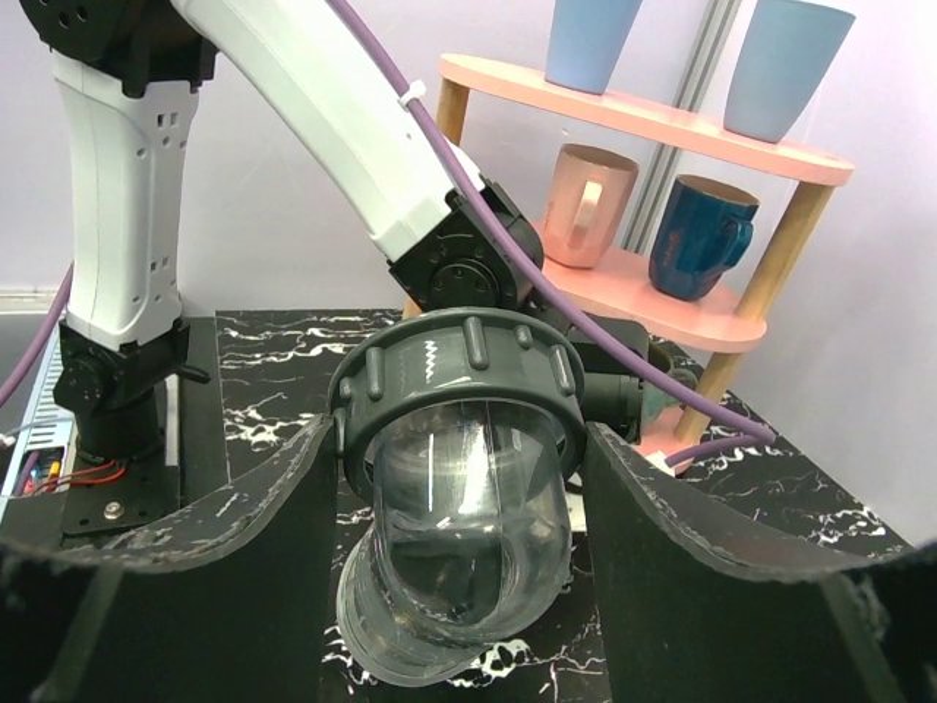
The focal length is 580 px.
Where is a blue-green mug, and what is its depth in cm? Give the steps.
Location: (704, 235)
Edge pixels: (683, 300), (722, 183)
Span in pixels = sqrt((722 - 683)**2 + (300 - 183)**2) = 123 px
True span ~ 12.0 cm
Distance = focal length * true span / span in pixels = 580 * 12.0 / 123 = 56.6 cm
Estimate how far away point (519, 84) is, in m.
0.485
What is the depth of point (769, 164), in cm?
46.6
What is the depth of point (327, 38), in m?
0.279
